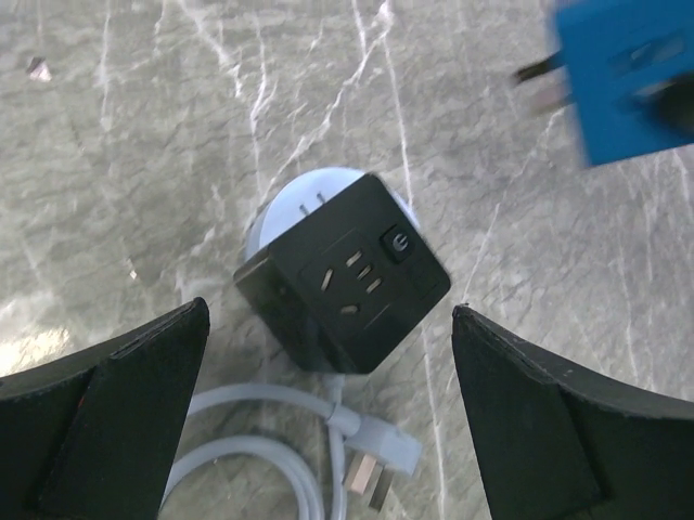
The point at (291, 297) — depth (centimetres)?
The point at (291, 297) is at a depth of 15.2 centimetres.

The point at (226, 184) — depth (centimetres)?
The point at (226, 184) is at a depth of 23.4 centimetres.

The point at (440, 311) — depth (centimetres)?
The point at (440, 311) is at a depth of 28.1 centimetres.

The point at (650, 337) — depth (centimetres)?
The point at (650, 337) is at a depth of 38.0 centimetres.

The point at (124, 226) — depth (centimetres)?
The point at (124, 226) is at a depth of 20.6 centimetres.

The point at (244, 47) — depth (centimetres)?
The point at (244, 47) is at a depth of 25.8 centimetres.

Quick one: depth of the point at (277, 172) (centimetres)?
Looking through the camera, the point at (277, 172) is about 24.9 centimetres away.

